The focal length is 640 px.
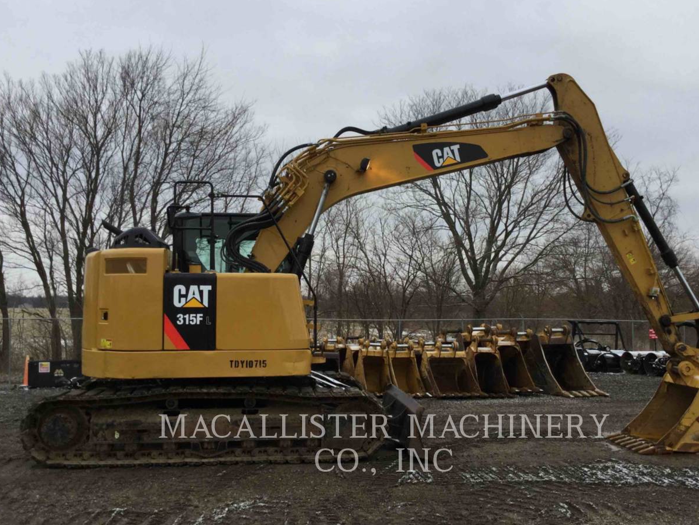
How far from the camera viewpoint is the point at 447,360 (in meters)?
12.7

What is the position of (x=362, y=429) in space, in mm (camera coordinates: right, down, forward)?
(141, 1782, 6772)

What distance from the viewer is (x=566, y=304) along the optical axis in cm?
2911

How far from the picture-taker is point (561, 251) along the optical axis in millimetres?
24670

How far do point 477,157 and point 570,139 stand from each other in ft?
3.93

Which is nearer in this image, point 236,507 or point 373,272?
point 236,507

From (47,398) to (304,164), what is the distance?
3687mm

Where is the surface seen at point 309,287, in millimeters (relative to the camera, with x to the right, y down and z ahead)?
(-451, 293, 7343)

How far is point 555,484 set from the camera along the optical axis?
5877mm

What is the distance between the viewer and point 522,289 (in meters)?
25.8

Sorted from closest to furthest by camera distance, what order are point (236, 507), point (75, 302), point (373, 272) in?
point (236, 507), point (75, 302), point (373, 272)

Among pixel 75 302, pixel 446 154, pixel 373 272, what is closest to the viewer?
pixel 446 154

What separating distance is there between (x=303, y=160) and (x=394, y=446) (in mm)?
3445

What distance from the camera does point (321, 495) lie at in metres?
5.56

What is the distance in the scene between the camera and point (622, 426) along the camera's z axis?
9.11m

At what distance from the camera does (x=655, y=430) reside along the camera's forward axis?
24.8ft

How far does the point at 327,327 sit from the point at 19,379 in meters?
11.0

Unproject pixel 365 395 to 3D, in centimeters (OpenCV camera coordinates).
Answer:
(17, 141, 671)

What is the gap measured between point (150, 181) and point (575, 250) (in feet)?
52.6

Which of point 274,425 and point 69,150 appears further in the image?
point 69,150

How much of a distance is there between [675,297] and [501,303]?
306 inches

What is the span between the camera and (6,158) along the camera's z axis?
19184 millimetres

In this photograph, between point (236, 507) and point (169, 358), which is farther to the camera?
point (169, 358)
